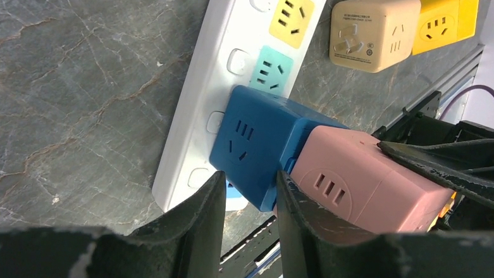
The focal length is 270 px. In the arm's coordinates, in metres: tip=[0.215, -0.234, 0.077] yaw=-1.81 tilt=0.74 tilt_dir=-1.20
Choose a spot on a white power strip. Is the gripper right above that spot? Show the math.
White power strip: pixel (243, 8)
Going straight down, the gripper lands at: (204, 140)
Offset right in the picture ≈ 0.033 m
Offset up in the picture ≈ 0.080 m
Picture right, in the arm's axes = (cos(yaw), sin(yaw)) = (cos(-1.81), sin(-1.81)) = (-0.237, -0.972)
Picture up, in the arm's axes = (-sin(yaw), cos(yaw)) = (0.972, -0.237)
Move = offset right × picture right + offset up × picture up = 0.033 × (-0.237, -0.972) + 0.080 × (0.972, -0.237) = (0.070, -0.051) m
Goal = tip + move = (0.215, -0.234) + (0.070, -0.051) = (0.285, -0.285) m
Distance to move = √(0.070² + (-0.051)²) = 0.087 m
Lined up (within 0.02 m)? 0.087 ≥ 0.02, so no
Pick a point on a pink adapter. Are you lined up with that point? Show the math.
Pink adapter: pixel (389, 200)
Going straight down, the gripper lands at: (204, 140)
Offset right in the picture ≈ 0.025 m
Offset up in the picture ≈ 0.012 m, ignoring height (the point only appears below the landing spot because of the viewpoint)
Picture right, in the arm's axes = (cos(yaw), sin(yaw)) = (cos(-1.81), sin(-1.81)) = (-0.237, -0.972)
Picture up, in the arm's axes = (-sin(yaw), cos(yaw)) = (0.972, -0.237)
Move = offset right × picture right + offset up × picture up = 0.025 × (-0.237, -0.972) + 0.012 × (0.972, -0.237) = (0.006, -0.027) m
Goal = tip + move = (0.215, -0.234) + (0.006, -0.027) = (0.221, -0.261) m
Distance to move = √(0.006² + (-0.027)²) = 0.028 m
Lined up (within 0.02 m)? 0.028 ≥ 0.02, so no
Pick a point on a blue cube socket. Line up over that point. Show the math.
Blue cube socket: pixel (267, 125)
Going straight down, the gripper lands at: (204, 140)
Offset right in the picture ≈ 0.020 m
Offset up in the picture ≈ 0.021 m
Picture right, in the arm's axes = (cos(yaw), sin(yaw)) = (cos(-1.81), sin(-1.81)) = (-0.237, -0.972)
Picture up, in the arm's axes = (-sin(yaw), cos(yaw)) = (0.972, -0.237)
Move = offset right × picture right + offset up × picture up = 0.020 × (-0.237, -0.972) + 0.021 × (0.972, -0.237) = (0.016, -0.024) m
Goal = tip + move = (0.215, -0.234) + (0.016, -0.024) = (0.231, -0.258) m
Distance to move = √(0.016² + (-0.024)²) = 0.029 m
Lined up to begin with (within 0.02 m)? 0.029 ≥ 0.02, so no
